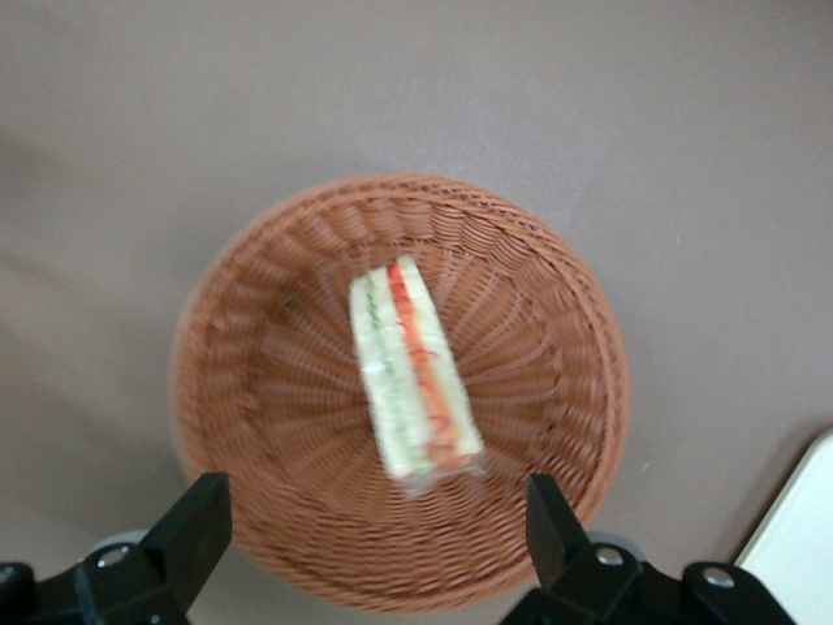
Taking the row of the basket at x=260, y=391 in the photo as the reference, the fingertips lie below it.
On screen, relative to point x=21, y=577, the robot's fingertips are higher.
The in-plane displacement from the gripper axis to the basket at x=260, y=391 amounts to 10 centimeters left and 3 centimeters down.
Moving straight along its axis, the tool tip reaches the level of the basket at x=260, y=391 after 19 centimeters.
